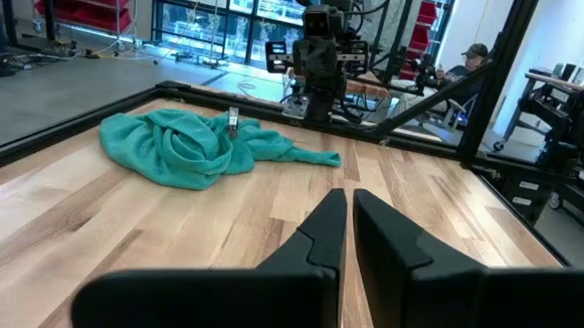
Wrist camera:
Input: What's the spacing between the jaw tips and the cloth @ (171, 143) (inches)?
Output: 16.2 inches from the fingertips.
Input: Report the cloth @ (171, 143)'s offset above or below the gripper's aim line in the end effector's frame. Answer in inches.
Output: The gripper should go 3.6 inches down.
